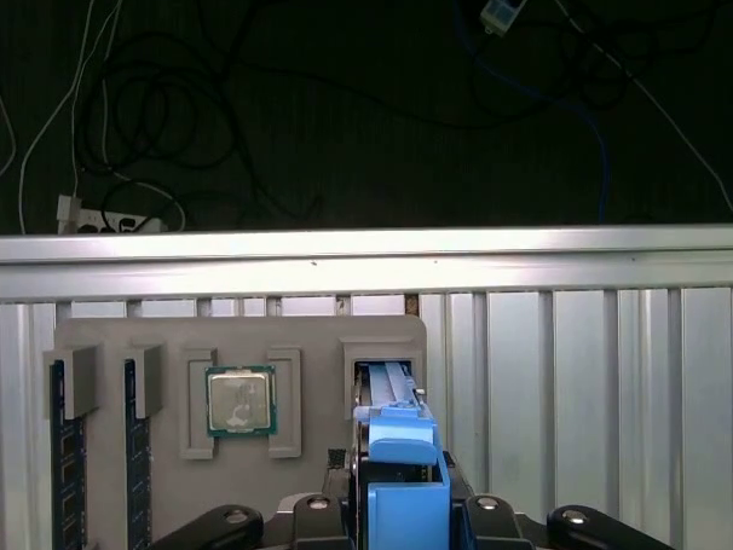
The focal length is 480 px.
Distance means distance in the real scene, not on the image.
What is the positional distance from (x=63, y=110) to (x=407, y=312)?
3.828 feet

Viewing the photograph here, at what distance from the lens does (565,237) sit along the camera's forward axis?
0.932 ft

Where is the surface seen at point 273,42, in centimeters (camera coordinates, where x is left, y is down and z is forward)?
(21.5, -54.0, 111.7)

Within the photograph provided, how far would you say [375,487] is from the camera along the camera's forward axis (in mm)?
121

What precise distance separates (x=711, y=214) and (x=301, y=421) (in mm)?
1295

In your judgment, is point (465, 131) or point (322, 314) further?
point (465, 131)

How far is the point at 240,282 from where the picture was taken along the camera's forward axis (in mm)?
275

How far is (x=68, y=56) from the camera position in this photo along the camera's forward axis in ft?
3.62

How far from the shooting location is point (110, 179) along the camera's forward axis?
3.615ft

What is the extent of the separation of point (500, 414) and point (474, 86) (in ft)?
3.38

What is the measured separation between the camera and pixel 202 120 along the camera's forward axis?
1111 mm

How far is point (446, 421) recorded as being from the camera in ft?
0.92

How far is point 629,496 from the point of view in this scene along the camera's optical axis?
0.29 metres

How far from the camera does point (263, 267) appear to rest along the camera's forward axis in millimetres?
276

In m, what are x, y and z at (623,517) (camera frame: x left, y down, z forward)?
(-0.157, 0.149, 0.287)

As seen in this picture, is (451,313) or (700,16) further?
(700,16)

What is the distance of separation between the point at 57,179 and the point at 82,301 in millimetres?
1022

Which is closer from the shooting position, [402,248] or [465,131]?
[402,248]

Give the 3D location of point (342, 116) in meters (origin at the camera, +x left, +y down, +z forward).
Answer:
(0.055, -0.371, 1.126)

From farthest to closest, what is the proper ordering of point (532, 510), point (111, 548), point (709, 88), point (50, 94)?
point (709, 88)
point (50, 94)
point (532, 510)
point (111, 548)

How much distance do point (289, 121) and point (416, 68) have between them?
32.6 centimetres

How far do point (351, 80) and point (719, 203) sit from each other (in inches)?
37.45

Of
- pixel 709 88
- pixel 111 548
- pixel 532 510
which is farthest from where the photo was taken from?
pixel 709 88
